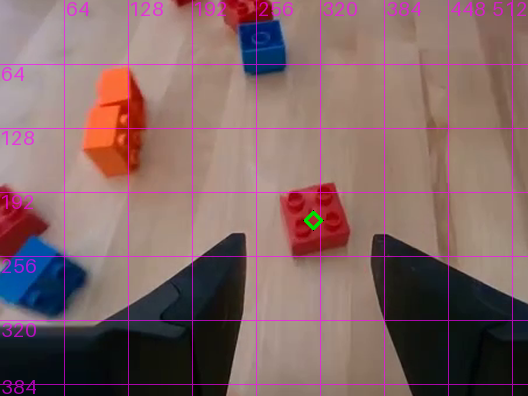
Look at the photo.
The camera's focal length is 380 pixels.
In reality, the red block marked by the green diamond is 1.3 inches wide.
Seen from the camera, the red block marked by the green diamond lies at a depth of 8.0 inches.
